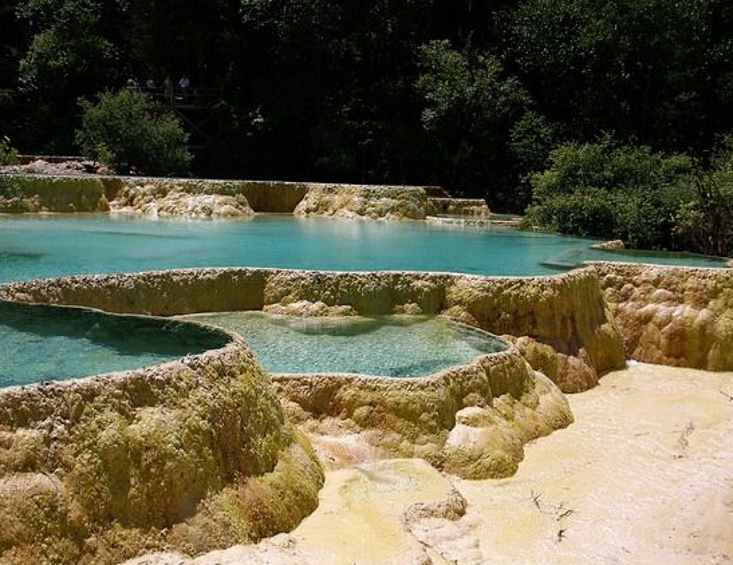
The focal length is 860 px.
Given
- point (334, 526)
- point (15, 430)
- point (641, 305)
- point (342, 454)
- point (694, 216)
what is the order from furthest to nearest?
point (694, 216), point (641, 305), point (342, 454), point (334, 526), point (15, 430)

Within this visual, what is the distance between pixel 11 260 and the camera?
39.4 ft

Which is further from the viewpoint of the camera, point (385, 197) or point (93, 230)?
point (385, 197)

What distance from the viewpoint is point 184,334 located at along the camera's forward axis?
21.2 feet

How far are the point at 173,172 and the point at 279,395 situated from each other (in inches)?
712

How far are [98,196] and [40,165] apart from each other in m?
2.37

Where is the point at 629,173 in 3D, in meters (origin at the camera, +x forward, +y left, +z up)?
(19.92, -6.08, 2.53)

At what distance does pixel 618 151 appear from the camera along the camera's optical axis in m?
21.0

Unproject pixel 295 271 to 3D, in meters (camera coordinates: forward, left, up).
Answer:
(11.01, 0.91, 0.15)

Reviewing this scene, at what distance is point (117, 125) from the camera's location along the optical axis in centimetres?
2380

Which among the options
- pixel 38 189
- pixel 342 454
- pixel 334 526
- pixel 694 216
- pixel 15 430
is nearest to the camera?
pixel 15 430

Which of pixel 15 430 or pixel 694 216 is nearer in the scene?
pixel 15 430

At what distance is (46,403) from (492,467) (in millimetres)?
3954

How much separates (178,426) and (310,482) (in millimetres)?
1309

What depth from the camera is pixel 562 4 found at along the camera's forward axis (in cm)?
2497

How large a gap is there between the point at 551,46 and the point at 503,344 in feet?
58.4

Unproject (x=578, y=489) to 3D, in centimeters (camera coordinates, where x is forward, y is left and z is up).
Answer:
(706, -174, -170)

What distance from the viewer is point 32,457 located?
457 centimetres

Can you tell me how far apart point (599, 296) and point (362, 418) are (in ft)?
17.8

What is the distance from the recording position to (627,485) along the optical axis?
283 inches

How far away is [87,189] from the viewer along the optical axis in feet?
66.3

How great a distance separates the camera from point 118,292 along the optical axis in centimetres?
1001

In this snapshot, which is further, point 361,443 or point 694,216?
point 694,216
